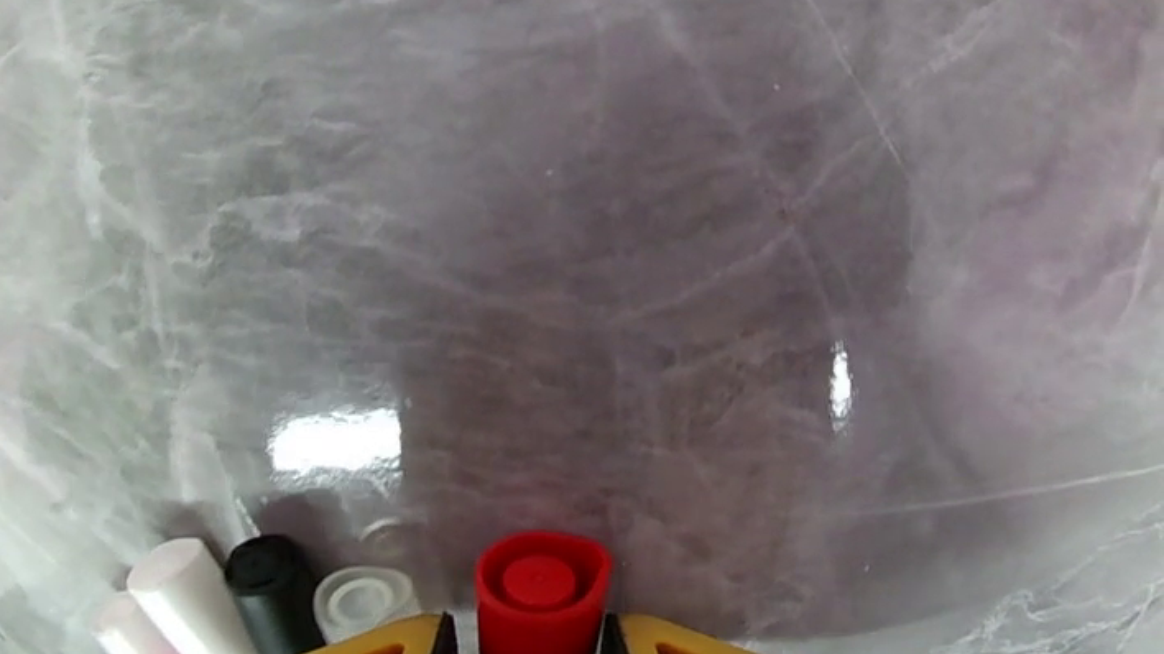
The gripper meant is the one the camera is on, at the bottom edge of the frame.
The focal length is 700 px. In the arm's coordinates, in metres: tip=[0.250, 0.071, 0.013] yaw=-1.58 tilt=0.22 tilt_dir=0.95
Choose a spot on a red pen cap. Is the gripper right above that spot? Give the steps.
Red pen cap: pixel (538, 633)
Spot straight below the gripper: (541, 642)
Offset right in the picture ≈ 0.001 m
Offset up in the picture ≈ 0.012 m
Picture right, in the arm's axes = (cos(yaw), sin(yaw)) = (cos(-1.58), sin(-1.58)) = (-0.009, -1.000)
Picture up, in the arm's axes = (-sin(yaw), cos(yaw)) = (1.000, -0.009)
Move = offset right × picture right + offset up × picture up = 0.001 × (-0.009, -1.000) + 0.012 × (1.000, -0.009) = (0.012, -0.001) m
Target = tip + move = (0.250, 0.071) + (0.012, -0.001) = (0.262, 0.070) m
Distance to move = √(0.012² + (-0.001)²) = 0.012 m
Lined up (within 0.02 m)? 0.012 < 0.02, so yes
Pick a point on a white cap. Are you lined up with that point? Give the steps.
White cap: pixel (188, 590)
Spot straight below the gripper: (541, 642)
Offset right in the picture ≈ -0.058 m
Offset up in the picture ≈ -0.001 m
Picture right, in the arm's axes = (cos(yaw), sin(yaw)) = (cos(-1.58), sin(-1.58)) = (-0.009, -1.000)
Picture up, in the arm's axes = (-sin(yaw), cos(yaw)) = (1.000, -0.009)
Move = offset right × picture right + offset up × picture up = -0.058 × (-0.009, -1.000) + (-0.001) × (1.000, -0.009) = (0.000, 0.058) m
Target = tip + move = (0.250, 0.071) + (0.000, 0.058) = (0.250, 0.129) m
Distance to move = √(0.000² + 0.058²) = 0.058 m
Lined up (within 0.02 m)? 0.058 ≥ 0.02, so no
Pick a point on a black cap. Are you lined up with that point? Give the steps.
Black cap: pixel (273, 590)
Spot straight below the gripper: (541, 642)
Offset right in the picture ≈ -0.038 m
Offset up in the picture ≈ 0.008 m
Picture right, in the arm's axes = (cos(yaw), sin(yaw)) = (cos(-1.58), sin(-1.58)) = (-0.009, -1.000)
Picture up, in the arm's axes = (-sin(yaw), cos(yaw)) = (1.000, -0.009)
Move = offset right × picture right + offset up × picture up = -0.038 × (-0.009, -1.000) + 0.008 × (1.000, -0.009) = (0.008, 0.038) m
Target = tip + move = (0.250, 0.071) + (0.008, 0.038) = (0.258, 0.109) m
Distance to move = √(0.008² + 0.038²) = 0.039 m
Lined up (within 0.02 m)? 0.039 ≥ 0.02, so no
